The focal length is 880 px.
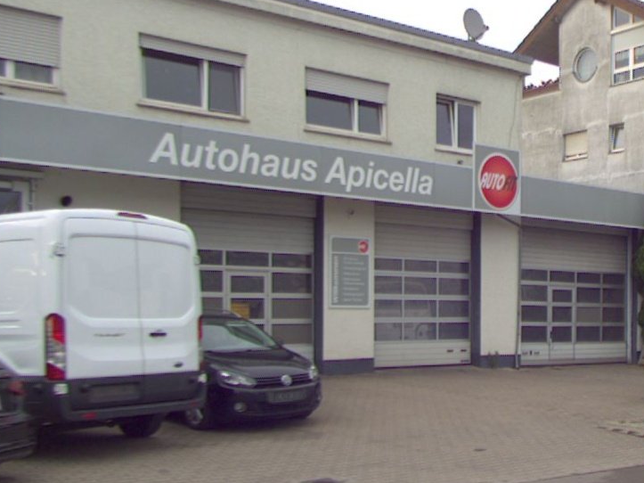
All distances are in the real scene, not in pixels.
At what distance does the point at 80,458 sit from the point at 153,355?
1.25 m

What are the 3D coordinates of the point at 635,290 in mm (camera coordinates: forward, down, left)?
(23334, 1234, -8616)

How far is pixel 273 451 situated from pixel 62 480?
2.31 meters

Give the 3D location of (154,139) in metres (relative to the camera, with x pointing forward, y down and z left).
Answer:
(15.76, -1.61, 2.72)

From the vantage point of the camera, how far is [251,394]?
1132 cm

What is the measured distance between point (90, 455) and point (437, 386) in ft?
25.9

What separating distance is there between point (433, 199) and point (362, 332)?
311 centimetres

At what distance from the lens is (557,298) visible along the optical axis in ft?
72.0

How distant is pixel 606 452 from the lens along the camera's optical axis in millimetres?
9580

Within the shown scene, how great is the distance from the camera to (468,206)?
63.6 feet

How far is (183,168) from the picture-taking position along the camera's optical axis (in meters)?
16.0

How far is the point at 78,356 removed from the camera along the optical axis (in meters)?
9.28

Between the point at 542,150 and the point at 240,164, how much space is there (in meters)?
19.9

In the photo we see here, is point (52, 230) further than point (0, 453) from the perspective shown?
Yes

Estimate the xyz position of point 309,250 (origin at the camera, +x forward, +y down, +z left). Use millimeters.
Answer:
(18588, 198, 192)

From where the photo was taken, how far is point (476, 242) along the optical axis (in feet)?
67.7

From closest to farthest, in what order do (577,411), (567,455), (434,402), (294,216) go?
(567,455), (577,411), (434,402), (294,216)

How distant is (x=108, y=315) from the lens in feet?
31.5

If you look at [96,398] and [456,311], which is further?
[456,311]

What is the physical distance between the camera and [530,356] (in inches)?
842

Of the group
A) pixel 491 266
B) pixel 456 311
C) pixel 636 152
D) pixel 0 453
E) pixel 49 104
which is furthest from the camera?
pixel 636 152

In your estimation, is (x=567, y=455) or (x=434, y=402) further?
(x=434, y=402)

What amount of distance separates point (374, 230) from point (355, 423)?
7575 millimetres
